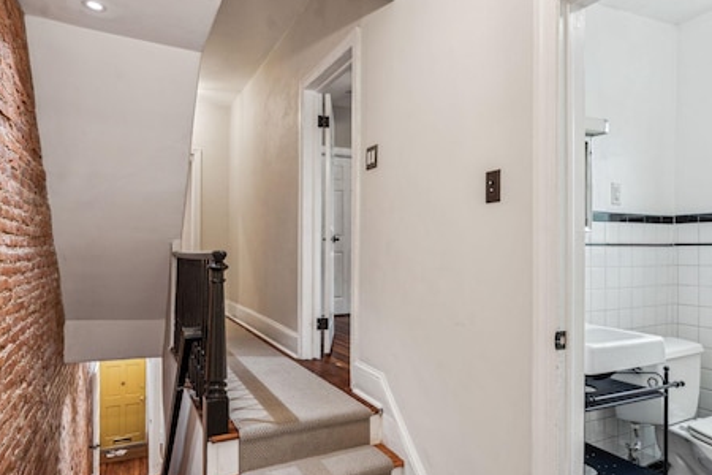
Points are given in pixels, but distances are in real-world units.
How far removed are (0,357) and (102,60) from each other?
1.65 metres

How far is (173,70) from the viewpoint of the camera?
2849mm

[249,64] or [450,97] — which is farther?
[249,64]

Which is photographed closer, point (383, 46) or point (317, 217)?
point (383, 46)

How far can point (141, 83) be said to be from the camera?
2.84 m

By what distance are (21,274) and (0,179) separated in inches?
25.2

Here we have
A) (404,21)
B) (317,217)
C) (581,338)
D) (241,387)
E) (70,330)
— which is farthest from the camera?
(70,330)

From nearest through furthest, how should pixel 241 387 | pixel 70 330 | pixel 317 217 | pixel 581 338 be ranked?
pixel 581 338 < pixel 241 387 < pixel 317 217 < pixel 70 330

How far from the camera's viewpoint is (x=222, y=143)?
5.45m

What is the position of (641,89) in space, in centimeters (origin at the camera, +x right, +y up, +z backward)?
(175, 90, -291)

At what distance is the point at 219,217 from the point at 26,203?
283 cm

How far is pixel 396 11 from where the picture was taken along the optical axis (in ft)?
7.66

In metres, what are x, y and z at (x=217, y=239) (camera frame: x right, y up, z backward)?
(-1.58, -0.03, -5.39)

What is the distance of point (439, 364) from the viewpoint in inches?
77.3

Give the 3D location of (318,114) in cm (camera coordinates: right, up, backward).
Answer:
(-27, 89, -345)

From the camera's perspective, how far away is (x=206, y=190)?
17.5ft

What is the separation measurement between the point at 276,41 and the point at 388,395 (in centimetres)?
306

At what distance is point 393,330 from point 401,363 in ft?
0.54

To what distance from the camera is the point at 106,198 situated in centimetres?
326

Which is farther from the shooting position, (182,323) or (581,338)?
(182,323)

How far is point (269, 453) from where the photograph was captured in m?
2.15

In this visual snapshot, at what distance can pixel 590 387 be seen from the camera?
225cm

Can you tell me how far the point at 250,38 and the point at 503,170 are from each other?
9.89 feet
